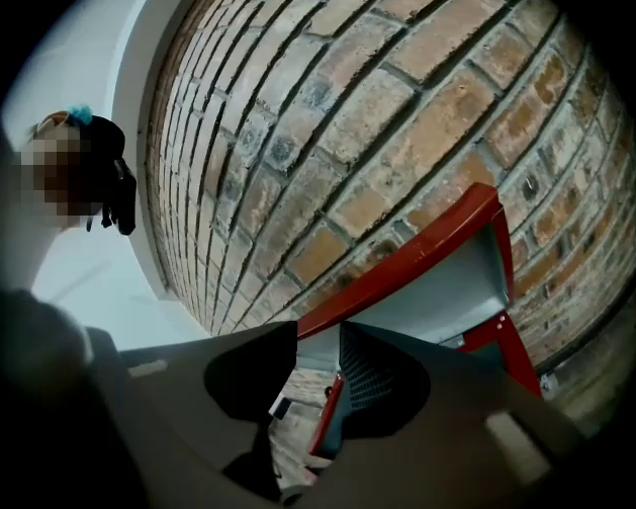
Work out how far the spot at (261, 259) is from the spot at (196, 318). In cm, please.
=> About 119.0 cm apart.
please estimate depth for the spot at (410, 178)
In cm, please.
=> It's about 13.0 cm away.
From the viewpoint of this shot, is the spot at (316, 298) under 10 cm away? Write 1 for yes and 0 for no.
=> 0
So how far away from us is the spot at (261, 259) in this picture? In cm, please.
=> Roughly 27.5 cm.
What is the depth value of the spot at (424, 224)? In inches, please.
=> It's 5.7 in away.
